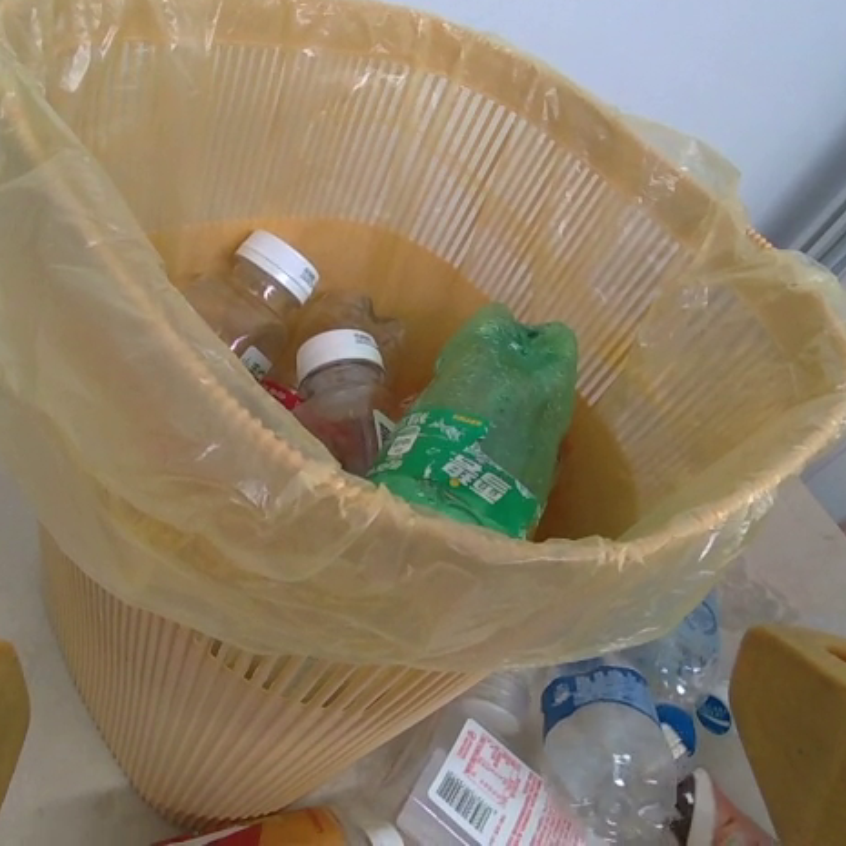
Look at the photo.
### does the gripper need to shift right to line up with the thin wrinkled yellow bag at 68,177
no

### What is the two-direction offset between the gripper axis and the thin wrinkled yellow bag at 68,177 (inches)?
The in-plane displacement from the gripper axis to the thin wrinkled yellow bag at 68,177 amounts to 2.3 inches left and 2.0 inches up.

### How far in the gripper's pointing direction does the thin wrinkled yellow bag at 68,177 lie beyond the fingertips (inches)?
Measured along the approach axis, the fingertips are short of the thin wrinkled yellow bag at 68,177 by 2.8 inches.

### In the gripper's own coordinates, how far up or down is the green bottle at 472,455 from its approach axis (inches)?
The up/down move of the end effector in its own frame that lines it up with the green bottle at 472,455 is 1.9 inches down.

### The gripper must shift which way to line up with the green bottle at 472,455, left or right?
The side of the gripper that the green bottle at 472,455 is on is the right.

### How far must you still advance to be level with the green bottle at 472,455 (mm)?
Depth-wise, along the approach, the green bottle at 472,455 lies in front of the fingers by 139 millimetres.

